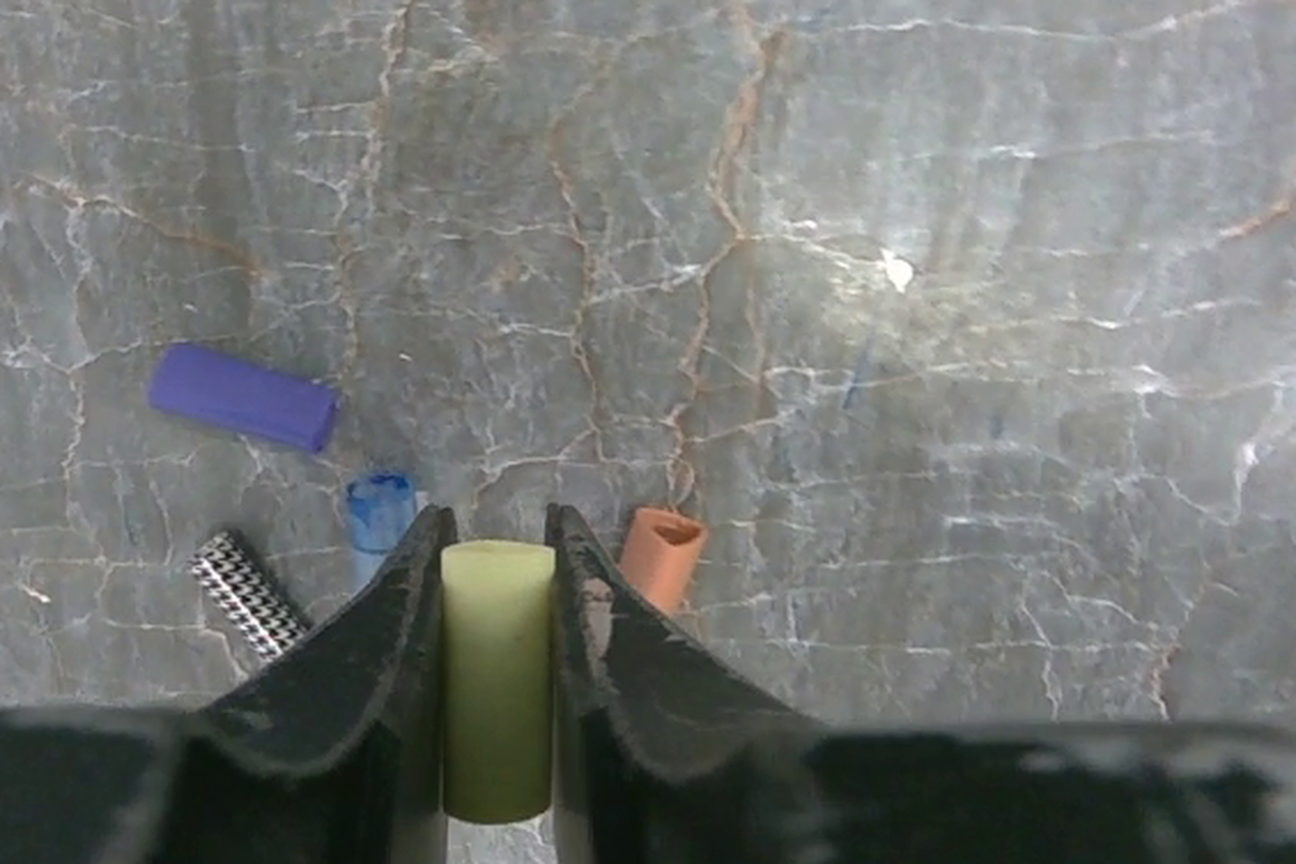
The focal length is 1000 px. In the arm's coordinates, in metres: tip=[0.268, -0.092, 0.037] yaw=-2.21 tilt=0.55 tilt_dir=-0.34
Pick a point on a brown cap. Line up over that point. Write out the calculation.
Brown cap: at (665, 536)
Going straight down, the gripper lands at: (530, 453)
Gap right in the picture ≈ 0.025 m
Gap up in the picture ≈ -0.014 m
Picture right, in the arm's axes = (cos(yaw), sin(yaw)) = (cos(-2.21), sin(-2.21)) = (-0.597, -0.803)
Picture up, in the arm's axes = (-sin(yaw), cos(yaw)) = (0.803, -0.597)
Move = gap right × picture right + gap up × picture up = 0.025 × (-0.597, -0.803) + (-0.014) × (0.803, -0.597) = (-0.026, -0.012) m
Target = tip + move = (0.268, -0.092) + (-0.026, -0.012) = (0.242, -0.104) m
Length of the move = √((-0.026)² + (-0.012)²) = 0.029 m
Lined up already (within 0.02 m)? 0.029 ≥ 0.02, so no
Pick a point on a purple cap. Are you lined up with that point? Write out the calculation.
Purple cap: at (217, 389)
Going straight down, the gripper lands at: (530, 453)
Gap right in the picture ≈ -0.053 m
Gap up in the picture ≈ 0.012 m
Picture right, in the arm's axes = (cos(yaw), sin(yaw)) = (cos(-2.21), sin(-2.21)) = (-0.597, -0.803)
Picture up, in the arm's axes = (-sin(yaw), cos(yaw)) = (0.803, -0.597)
Move = gap right × picture right + gap up × picture up = -0.053 × (-0.597, -0.803) + 0.012 × (0.803, -0.597) = (0.041, 0.035) m
Target = tip + move = (0.268, -0.092) + (0.041, 0.035) = (0.309, -0.057) m
Length of the move = √(0.041² + 0.035²) = 0.054 m
Lined up (within 0.02 m)? 0.054 ≥ 0.02, so no
